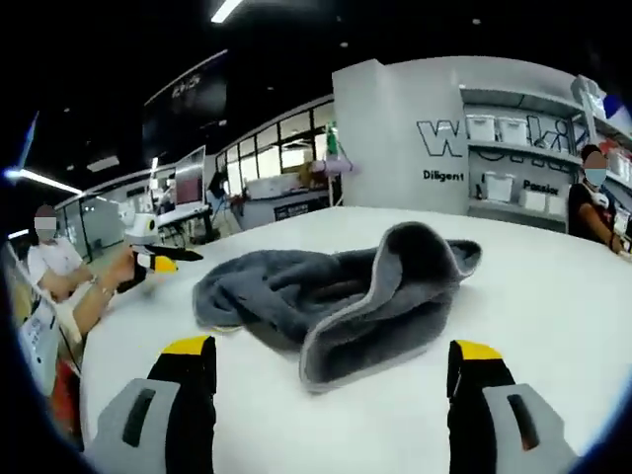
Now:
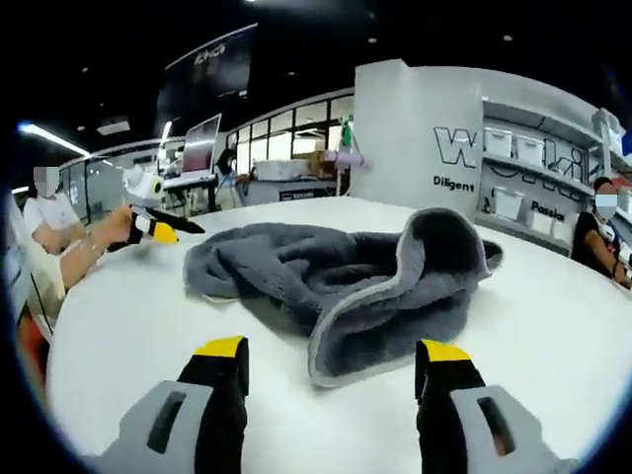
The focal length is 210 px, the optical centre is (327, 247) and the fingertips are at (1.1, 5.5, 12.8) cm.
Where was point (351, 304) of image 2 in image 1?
[329, 324]
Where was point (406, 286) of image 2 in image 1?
[381, 300]
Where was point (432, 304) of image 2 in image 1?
[411, 311]
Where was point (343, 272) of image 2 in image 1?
[330, 290]
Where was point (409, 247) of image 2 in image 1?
[384, 263]
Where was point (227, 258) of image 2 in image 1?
[229, 291]
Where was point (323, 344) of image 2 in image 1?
[312, 358]
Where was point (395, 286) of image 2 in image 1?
[368, 304]
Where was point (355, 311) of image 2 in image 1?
[337, 327]
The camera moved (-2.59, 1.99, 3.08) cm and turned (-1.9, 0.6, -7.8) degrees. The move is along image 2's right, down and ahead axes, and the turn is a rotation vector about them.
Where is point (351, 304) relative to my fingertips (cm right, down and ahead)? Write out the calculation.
Match in image 1: (329, 324)
Lens distortion: small
Without the rotation = (329, 324) rotated by (1.9, -0.6, 7.8) degrees = (317, 316)
Disparity in x = 317 − 351 = -34 px
Pixels from centre = 317 − 327 = -10 px
Depth = (focal length × move right − pixels from centre × move ahead) ÷ disparity = (210 × (-2.59) − (-10) × 3.08) ÷ (-34) = (-543.9 − (-30.8)) ÷ (-34) = -513.1 ÷ (-34) = 15.1 cm
Right of the camera ≈ 1.7 cm
Down from the camera ≈ 4.3 cm
From the fingertips = (right, down, depth) − fingertips = (1.7, 4.3, 15.1) − (1.1, 5.5, 12.8) = (0.6, -1.2, 2.3) cm
Is that point where the fingertips would close? no
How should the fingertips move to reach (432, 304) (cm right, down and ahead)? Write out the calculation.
Match in image 1: (411, 311)
Lens distortion: too large to triangulate
Depth by eye ≈ 21.3 cm
Right of the camera ≈ 11.9 cm
Down from the camera ≈ 6.6 cm
From the fingertips = (right, down, depth) − fingertips = (11.9, 6.6, 21.3) − (1.1, 5.5, 12.8) = (10.8, 1.1, 8.5) cm
Is that point where the fingertips would close? no
